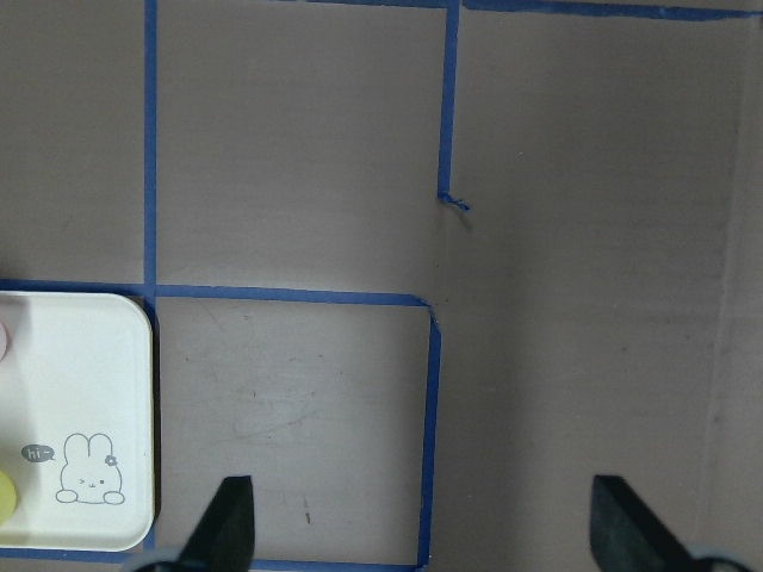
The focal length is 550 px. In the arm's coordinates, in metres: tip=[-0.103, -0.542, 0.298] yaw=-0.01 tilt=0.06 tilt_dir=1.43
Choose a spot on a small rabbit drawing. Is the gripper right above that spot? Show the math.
Small rabbit drawing: pixel (91, 477)
Going straight down, the gripper lands at: (399, 338)
Error right in the picture ~ -0.268 m
Error up in the picture ~ -0.118 m
Picture right, in the arm's axes = (cos(yaw), sin(yaw)) = (cos(-0.01), sin(-0.01)) = (1.000, -0.010)
Picture up, in the arm's axes = (-sin(yaw), cos(yaw)) = (0.010, 1.000)
Move = error right * picture right + error up * picture up = -0.268 * (1.000, -0.010) + (-0.118) * (0.010, 1.000) = (-0.269, -0.115) m
New position = tip + move = (-0.103, -0.542) + (-0.269, -0.115) = (-0.372, -0.657) m
Distance to move = sqrt((-0.269)**2 + (-0.115)**2) = 0.293 m
Lined up (within 0.02 m)? 0.293 >= 0.02, so no
